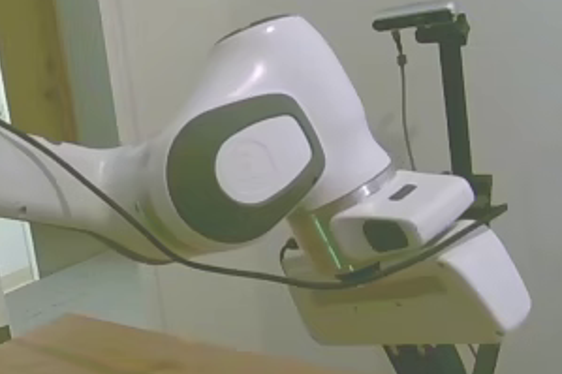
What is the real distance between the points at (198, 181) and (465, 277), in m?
0.173
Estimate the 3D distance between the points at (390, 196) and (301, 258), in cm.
12.2
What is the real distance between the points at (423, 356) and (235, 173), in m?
0.210
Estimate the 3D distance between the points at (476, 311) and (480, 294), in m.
0.017
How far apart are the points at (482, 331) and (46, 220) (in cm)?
30.4
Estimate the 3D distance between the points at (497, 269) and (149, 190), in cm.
22.2
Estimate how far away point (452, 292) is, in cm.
47.2
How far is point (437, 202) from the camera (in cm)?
46.3
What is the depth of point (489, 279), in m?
0.455
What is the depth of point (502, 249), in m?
0.466
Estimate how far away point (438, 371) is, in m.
0.531
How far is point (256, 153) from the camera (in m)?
0.451
